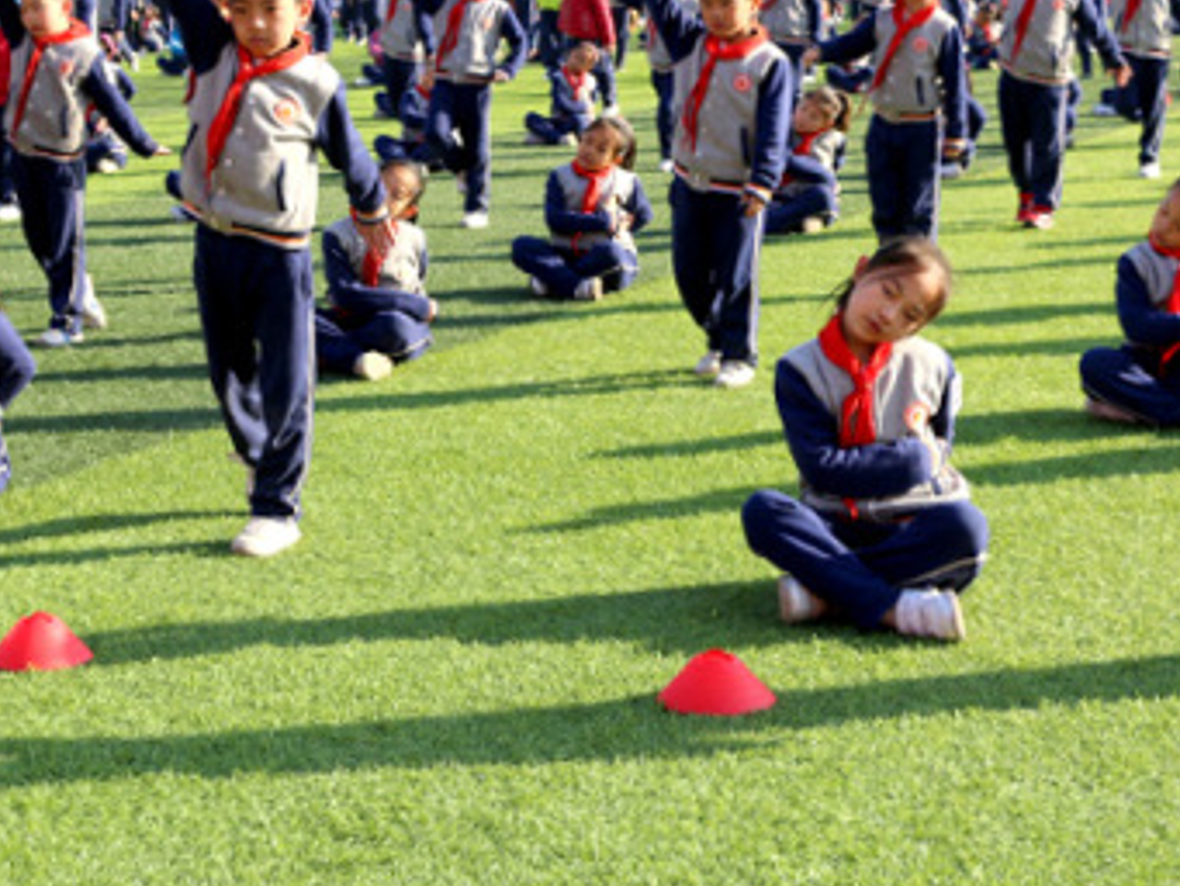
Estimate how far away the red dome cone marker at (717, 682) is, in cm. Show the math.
Opposite edges: (658, 695), (775, 695)
Physical span parallel to the image plane ≈ 28.3 cm
Span in the image = 775 - 658 = 117 px
Focal length ≈ 1930 px
Distance = focal length * physical span / span in the image = 1930 * 28.3 / 117 = 466.8 cm
